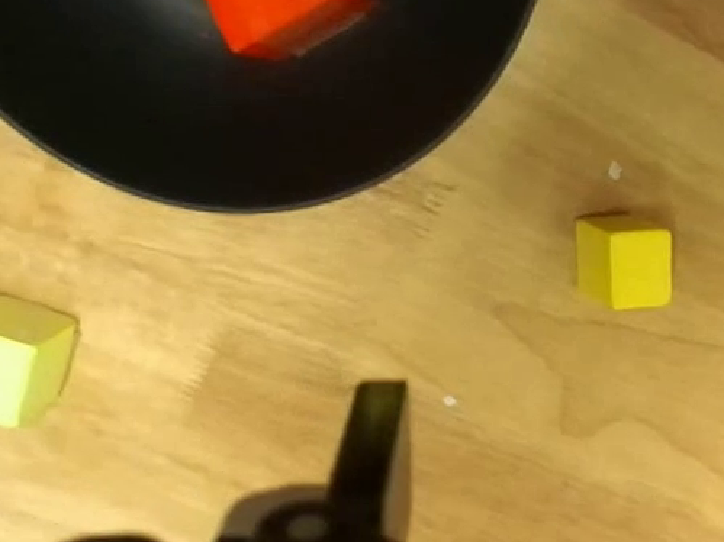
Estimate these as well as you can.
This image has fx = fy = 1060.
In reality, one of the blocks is 1.3 inches wide.
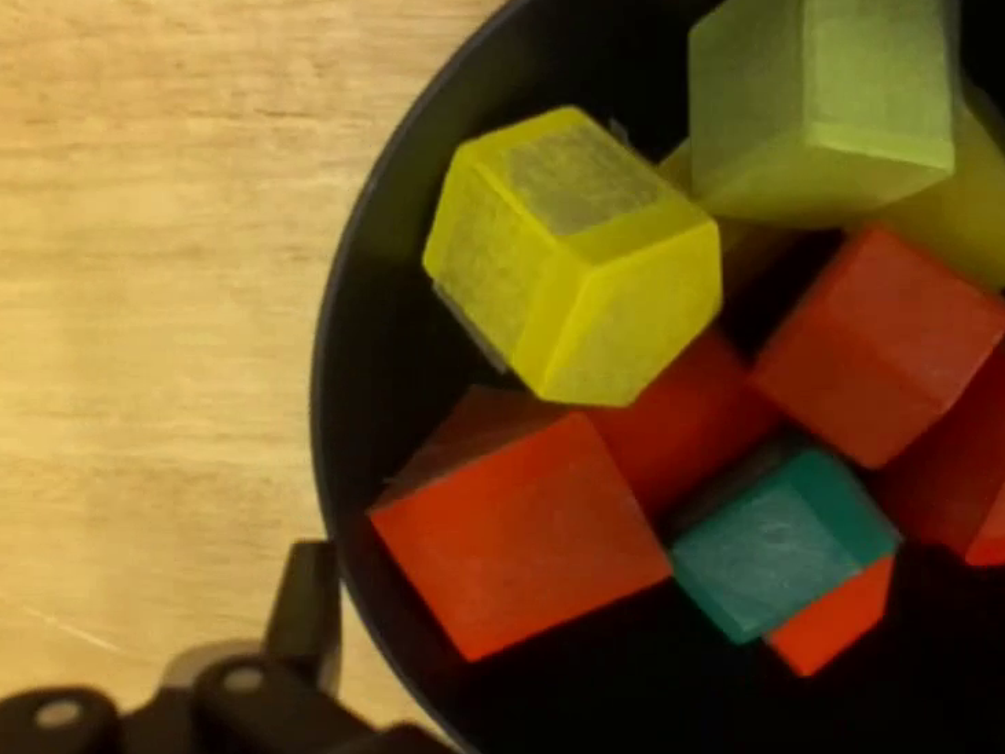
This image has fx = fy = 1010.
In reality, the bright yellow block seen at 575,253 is 2.0 inches wide.
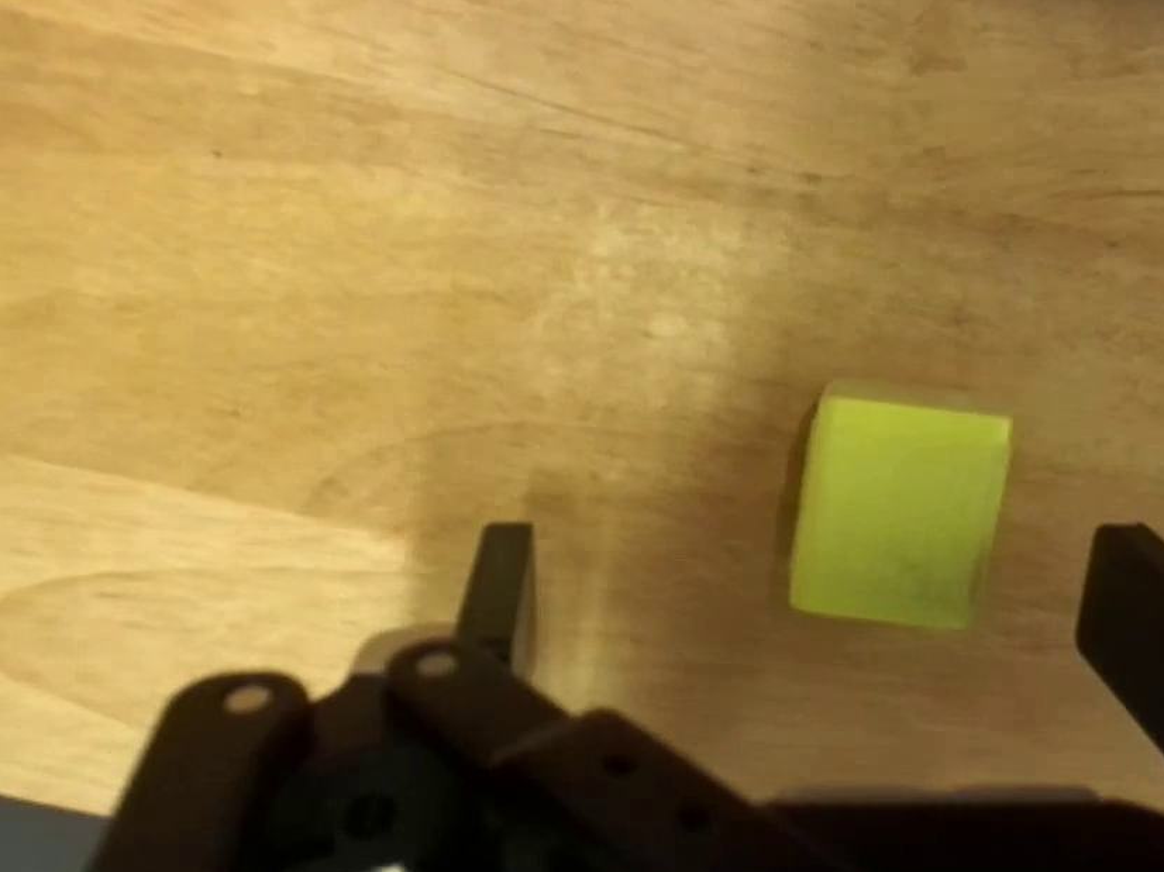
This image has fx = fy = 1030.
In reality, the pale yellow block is 1.2 inches wide.
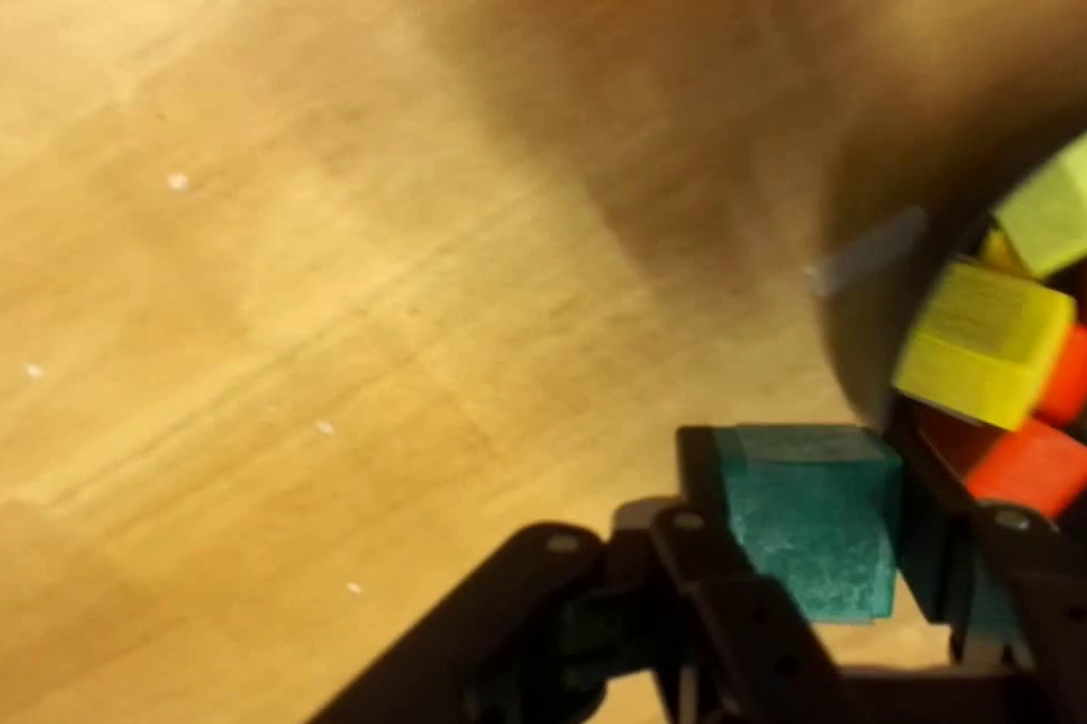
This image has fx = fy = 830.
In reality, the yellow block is 1.5 inches wide.
